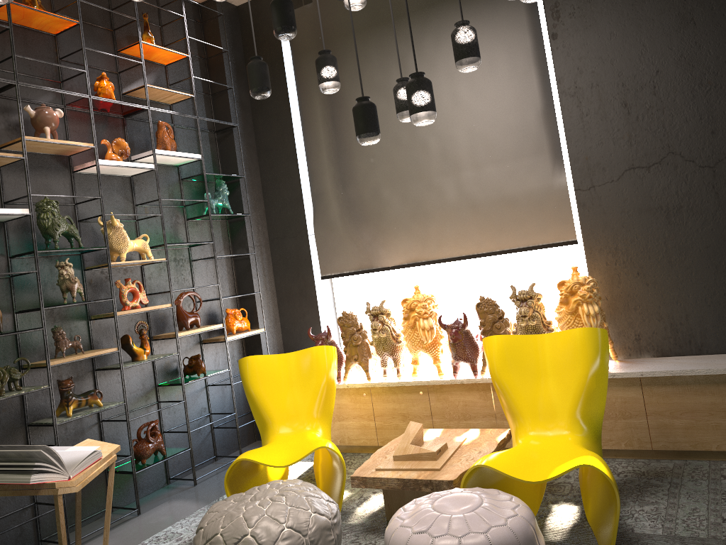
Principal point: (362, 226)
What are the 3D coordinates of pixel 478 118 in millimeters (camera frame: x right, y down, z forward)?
(878, -823, 4748)

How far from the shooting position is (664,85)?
3.93 m

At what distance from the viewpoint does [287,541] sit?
2.63 m

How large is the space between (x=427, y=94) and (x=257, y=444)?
3715 millimetres

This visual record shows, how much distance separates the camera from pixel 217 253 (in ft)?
17.7

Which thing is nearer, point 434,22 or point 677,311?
point 677,311

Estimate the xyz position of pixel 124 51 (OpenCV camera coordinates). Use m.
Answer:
(-1.82, -1.34, 4.79)

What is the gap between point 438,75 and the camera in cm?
490

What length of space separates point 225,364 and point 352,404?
126 cm

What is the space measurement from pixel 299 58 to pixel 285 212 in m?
1.37

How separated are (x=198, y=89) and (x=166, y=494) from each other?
10.7 ft

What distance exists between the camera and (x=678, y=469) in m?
3.45

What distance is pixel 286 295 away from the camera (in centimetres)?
564

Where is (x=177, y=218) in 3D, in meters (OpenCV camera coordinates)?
(-1.49, -0.07, 5.05)

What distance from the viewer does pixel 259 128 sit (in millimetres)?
5769

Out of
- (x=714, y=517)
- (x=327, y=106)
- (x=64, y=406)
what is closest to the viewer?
(x=714, y=517)

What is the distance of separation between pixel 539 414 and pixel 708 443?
110 cm

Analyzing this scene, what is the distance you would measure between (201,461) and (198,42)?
3.55m

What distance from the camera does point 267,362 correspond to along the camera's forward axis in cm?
408

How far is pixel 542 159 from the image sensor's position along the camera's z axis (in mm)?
4523

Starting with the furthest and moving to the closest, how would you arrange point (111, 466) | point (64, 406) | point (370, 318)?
point (370, 318) → point (64, 406) → point (111, 466)

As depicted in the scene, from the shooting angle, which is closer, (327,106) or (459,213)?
(459,213)

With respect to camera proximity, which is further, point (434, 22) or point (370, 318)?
point (434, 22)
